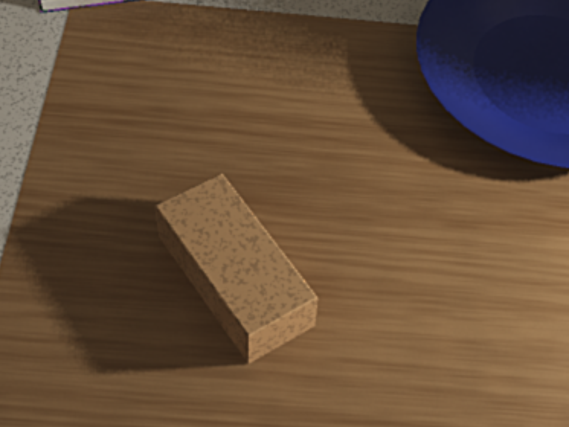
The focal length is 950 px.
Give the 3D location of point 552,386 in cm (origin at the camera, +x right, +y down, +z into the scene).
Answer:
(14.0, 9.0, 48.2)

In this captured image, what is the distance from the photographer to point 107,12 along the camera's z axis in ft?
2.058

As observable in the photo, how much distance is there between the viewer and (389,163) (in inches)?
22.20

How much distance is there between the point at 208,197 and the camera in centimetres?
50.7

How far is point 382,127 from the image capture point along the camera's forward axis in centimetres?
58.0

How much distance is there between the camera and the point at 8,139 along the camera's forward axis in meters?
0.565

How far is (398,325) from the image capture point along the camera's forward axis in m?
0.501

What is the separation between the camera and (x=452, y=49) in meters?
0.606

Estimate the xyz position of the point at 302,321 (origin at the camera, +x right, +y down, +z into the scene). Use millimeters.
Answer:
(10, 55, 484)

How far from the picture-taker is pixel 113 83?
593 millimetres
